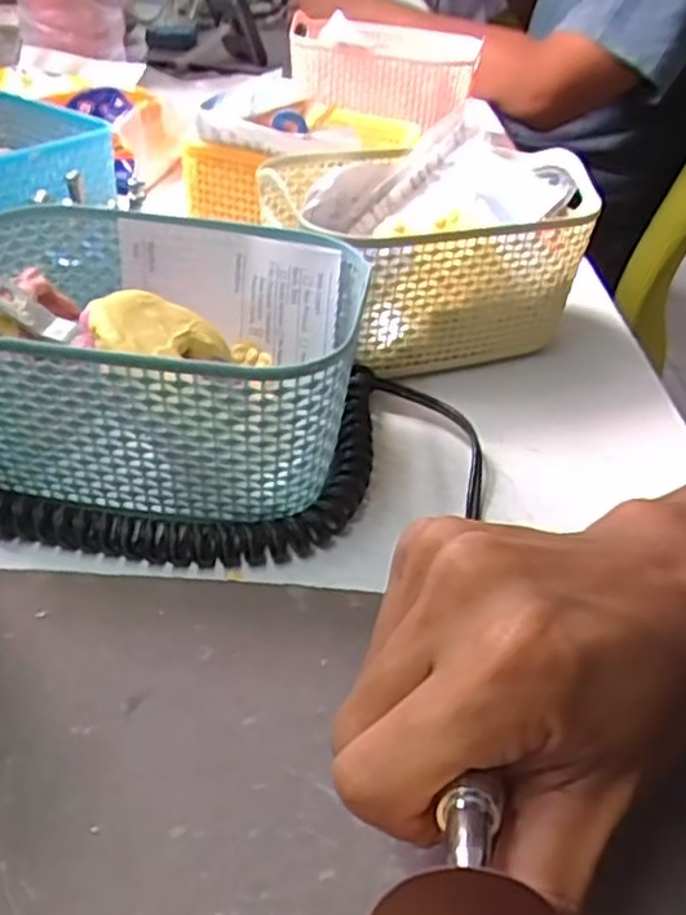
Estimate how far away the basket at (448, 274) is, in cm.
43.7
